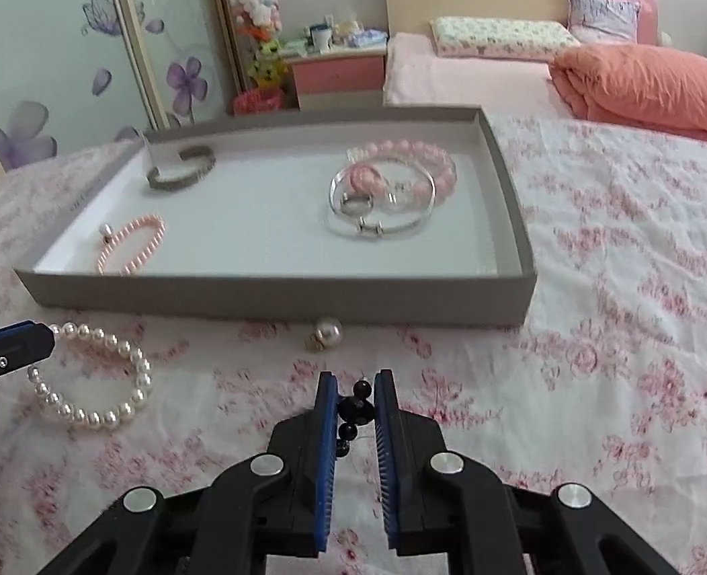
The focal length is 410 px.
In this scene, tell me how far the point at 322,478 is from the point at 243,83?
97.60 inches

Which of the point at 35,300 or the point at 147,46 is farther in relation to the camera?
the point at 147,46

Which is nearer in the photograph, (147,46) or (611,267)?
(611,267)

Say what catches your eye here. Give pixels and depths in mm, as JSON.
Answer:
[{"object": "loose pearl earring", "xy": [326, 333], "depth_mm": 196}]

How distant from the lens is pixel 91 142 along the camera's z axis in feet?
3.689

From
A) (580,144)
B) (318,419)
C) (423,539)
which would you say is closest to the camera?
(423,539)

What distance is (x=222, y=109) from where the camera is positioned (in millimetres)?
1988

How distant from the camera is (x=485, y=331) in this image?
194 millimetres

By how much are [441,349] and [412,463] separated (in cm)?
11.5

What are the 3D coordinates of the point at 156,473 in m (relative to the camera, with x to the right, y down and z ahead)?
(-0.087, 0.083, 0.156)

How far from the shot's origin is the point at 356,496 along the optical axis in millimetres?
145

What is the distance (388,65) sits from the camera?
5.082 feet

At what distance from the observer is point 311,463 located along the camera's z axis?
7.8 centimetres

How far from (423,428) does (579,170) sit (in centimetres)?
28.8

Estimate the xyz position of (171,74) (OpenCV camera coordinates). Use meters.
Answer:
(-0.787, -0.908, 1.490)

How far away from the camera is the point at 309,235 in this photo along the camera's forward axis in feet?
0.855

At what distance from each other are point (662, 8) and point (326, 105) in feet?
6.665

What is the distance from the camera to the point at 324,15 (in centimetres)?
184.6
